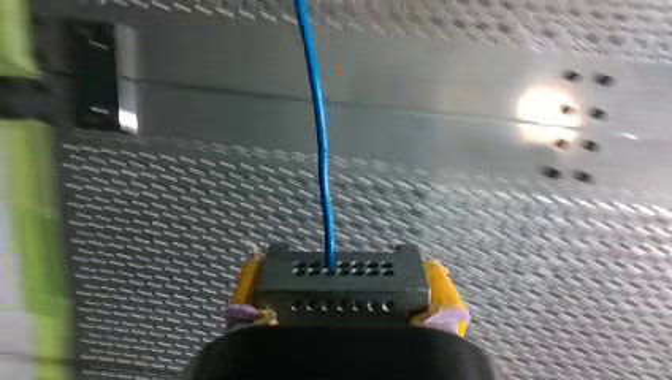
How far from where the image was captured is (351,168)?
18.62 inches

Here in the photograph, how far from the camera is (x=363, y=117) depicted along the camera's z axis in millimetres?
458

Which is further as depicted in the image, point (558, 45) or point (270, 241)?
point (270, 241)

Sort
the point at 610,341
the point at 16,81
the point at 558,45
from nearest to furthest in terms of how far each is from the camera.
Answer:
the point at 558,45 < the point at 16,81 < the point at 610,341

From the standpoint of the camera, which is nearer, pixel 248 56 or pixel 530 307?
pixel 248 56

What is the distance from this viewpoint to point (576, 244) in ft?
1.581

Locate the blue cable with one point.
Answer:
[322,135]

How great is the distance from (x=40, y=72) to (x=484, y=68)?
42.1 centimetres

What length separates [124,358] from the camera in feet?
1.798

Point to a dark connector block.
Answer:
[341,279]

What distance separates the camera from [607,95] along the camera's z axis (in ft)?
1.450

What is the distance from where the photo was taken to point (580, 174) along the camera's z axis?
46.3 cm

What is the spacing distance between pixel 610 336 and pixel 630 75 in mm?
268

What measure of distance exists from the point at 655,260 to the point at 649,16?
0.235m

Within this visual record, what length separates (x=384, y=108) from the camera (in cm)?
45.5

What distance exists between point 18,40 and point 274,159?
0.265 metres

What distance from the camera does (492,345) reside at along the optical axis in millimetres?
517

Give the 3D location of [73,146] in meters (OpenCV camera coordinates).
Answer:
(-0.264, -0.057, 0.480)

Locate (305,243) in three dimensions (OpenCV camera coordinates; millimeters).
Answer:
(-34, 42, 497)
